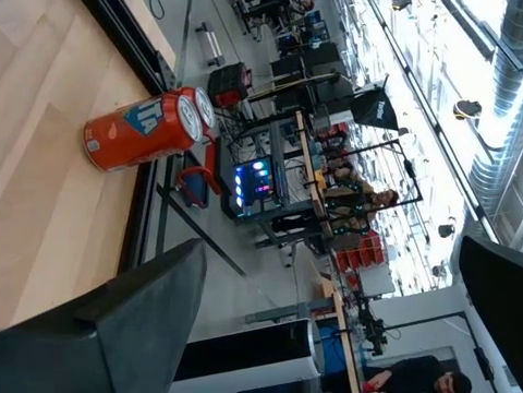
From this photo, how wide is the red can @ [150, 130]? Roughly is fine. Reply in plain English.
The real width of the red can @ [150, 130] is roughly 7cm.

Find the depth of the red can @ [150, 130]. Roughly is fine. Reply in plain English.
The estimated depth of the red can @ [150, 130] from the camera is 39cm.

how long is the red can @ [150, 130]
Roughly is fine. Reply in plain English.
At its longest, the red can @ [150, 130] measures roughly 13cm.

